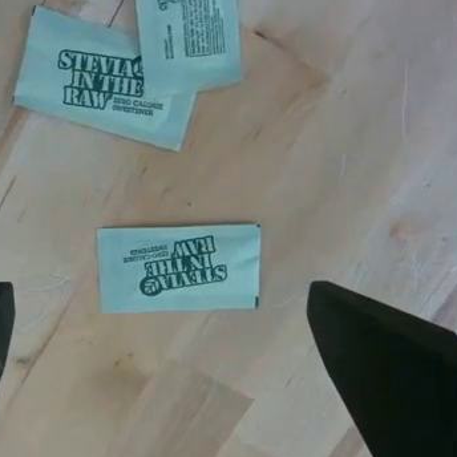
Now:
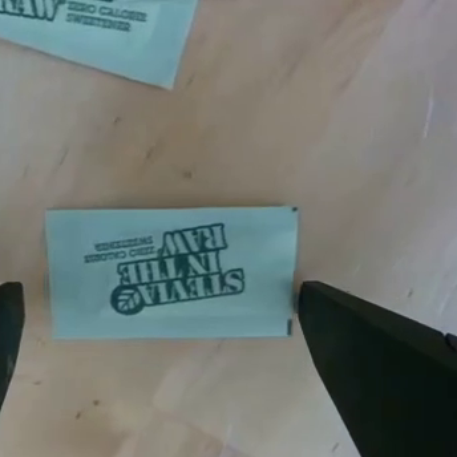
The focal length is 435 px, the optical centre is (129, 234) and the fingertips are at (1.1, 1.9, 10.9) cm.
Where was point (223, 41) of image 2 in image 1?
[212, 121]
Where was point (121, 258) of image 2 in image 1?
[147, 259]
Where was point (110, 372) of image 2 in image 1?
[139, 334]
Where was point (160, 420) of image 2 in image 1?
[172, 365]
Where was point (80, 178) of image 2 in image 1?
[120, 207]
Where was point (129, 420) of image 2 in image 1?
[151, 366]
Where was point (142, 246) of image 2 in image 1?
[160, 251]
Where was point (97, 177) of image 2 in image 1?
[132, 206]
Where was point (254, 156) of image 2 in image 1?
[232, 192]
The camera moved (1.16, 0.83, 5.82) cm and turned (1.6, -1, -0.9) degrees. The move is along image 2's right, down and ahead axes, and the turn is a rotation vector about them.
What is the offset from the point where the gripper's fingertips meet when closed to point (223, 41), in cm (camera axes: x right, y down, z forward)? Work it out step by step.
Same point in image 1: (212, 121)
Lens distortion: small
Without the rotation = (212, 121) rotated by (-1.6, 1, 0.9) degrees = (221, 135)
Parallax in y = 135 - 41 = 94 px
Pixels from centre = 135 - 234 = -99 px
Depth = (focal length * move down - pixels from centre * move ahead) / parallax = (435 * 0.83 - (-99) * 5.82) / 94 = (361.05 - (-576.18)) / 94 = 937.23 / 94 = 10.0 cm
Right of the camera = (x - centre x) * depth / focal length = (223 - 129) * 10.0 / 435 = 2.2 cm
Down from the camera = (y - centre y) * depth / focal length = (41 - 234) * 10.0 / 435 = -4.4 cm
Offset = (right, down, depth) - fingertips = (2.2, -4.4, 10.0) - (1.1, 1.9, 10.9) = (1.1, -6.3, -0.9) cm
Between the fingers? no
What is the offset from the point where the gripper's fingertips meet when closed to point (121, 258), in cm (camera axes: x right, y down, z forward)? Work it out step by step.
Same point in image 1: (147, 259)
Lens distortion: small
Without the rotation = (147, 259) rotated by (-1.6, 1, 0.9) degrees = (154, 272)
Parallax in x = 154 - 121 = 33 px
Pixels from centre = 154 - 129 = 25 px
Depth = (focal length * move right - pixels from centre * move ahead) / parallax = (435 * 1.16 - 25 * 5.82) / 33 = (504.6 - 145.5) / 33 = 359.1 / 33 = 10.9 cm
Right of the camera = (x - centre x) * depth / focal length = (121 - 129) * 10.9 / 435 = -0.2 cm
Down from the camera = (y - centre y) * depth / focal length = (258 - 234) * 10.9 / 435 = 0.6 cm
Offset = (right, down, depth) - fingertips = (-0.2, 0.6, 10.9) - (1.1, 1.9, 10.9) = (-1.3, -1.3, 0.0) cm
Between the fingers? maybe
